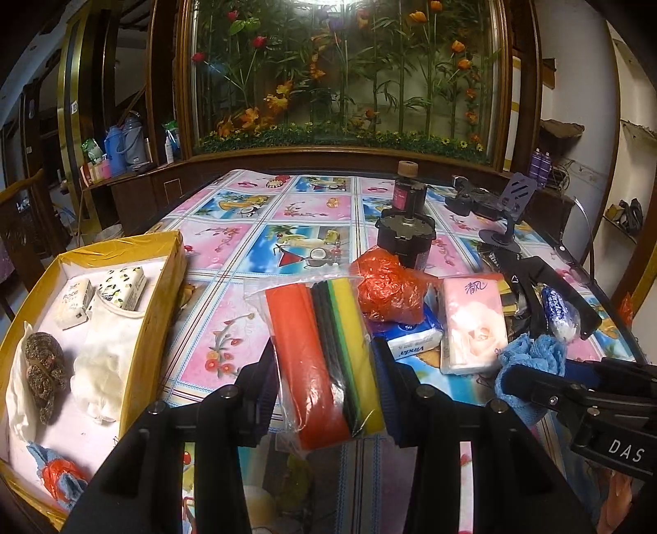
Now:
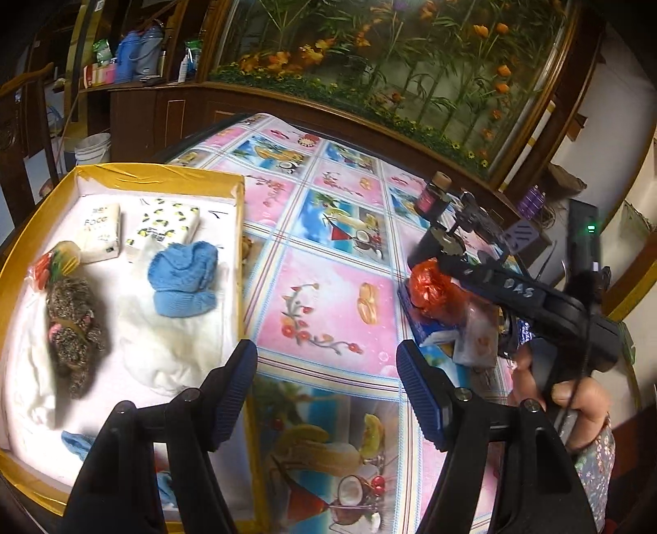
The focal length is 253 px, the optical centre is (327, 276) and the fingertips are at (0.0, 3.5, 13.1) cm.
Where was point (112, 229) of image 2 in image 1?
[80, 299]
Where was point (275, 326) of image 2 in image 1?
[199, 362]
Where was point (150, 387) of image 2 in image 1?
[86, 416]
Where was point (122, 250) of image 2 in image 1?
[89, 315]
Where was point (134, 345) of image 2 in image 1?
[74, 380]
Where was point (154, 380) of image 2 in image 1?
[87, 409]
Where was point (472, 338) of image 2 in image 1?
[458, 333]
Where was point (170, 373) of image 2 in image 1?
[94, 403]
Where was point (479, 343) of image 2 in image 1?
[472, 337]
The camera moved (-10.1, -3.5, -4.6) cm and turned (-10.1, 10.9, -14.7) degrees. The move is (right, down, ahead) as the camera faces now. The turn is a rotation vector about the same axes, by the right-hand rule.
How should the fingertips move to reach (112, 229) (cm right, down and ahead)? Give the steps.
In image 1: (80, 299)
Lens distortion: too large to triangulate
Depth by eye ≈ 16.9 cm
Right of the camera ≈ -20.0 cm
Down from the camera ≈ -4.4 cm
From the fingertips = (right, down, depth) - fingertips = (-20.0, -4.4, 16.9) - (0.0, 3.5, 13.1) = (-20.0, -7.9, 3.8) cm
Would the fingertips close on that exact spot? no
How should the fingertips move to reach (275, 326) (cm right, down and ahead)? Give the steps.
In image 1: (199, 362)
Lens distortion: too large to triangulate
Depth by eye ≈ 20.5 cm
Right of the camera ≈ -4.3 cm
Down from the camera ≈ 4.2 cm
From the fingertips = (right, down, depth) - fingertips = (-4.3, 4.2, 20.5) - (0.0, 3.5, 13.1) = (-4.3, 0.7, 7.4) cm
Would the fingertips close on that exact spot? no
